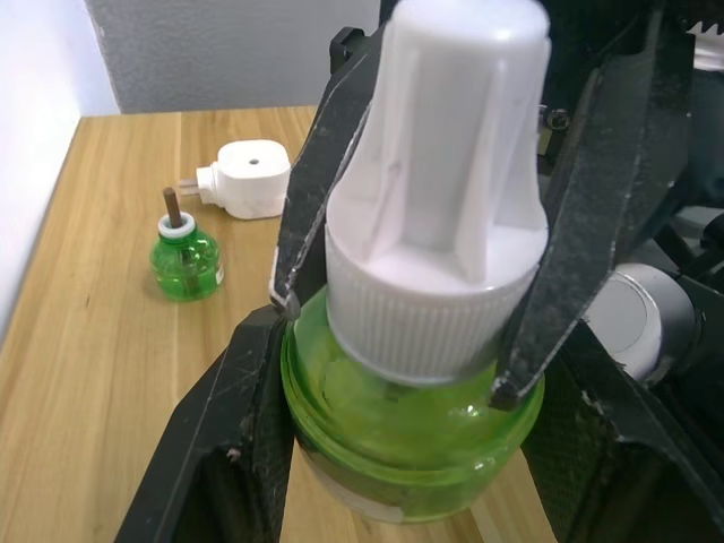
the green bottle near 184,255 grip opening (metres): 0.040
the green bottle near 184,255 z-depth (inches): 10.4
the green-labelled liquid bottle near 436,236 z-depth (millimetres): 53
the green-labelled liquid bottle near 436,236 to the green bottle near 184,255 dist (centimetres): 23.9
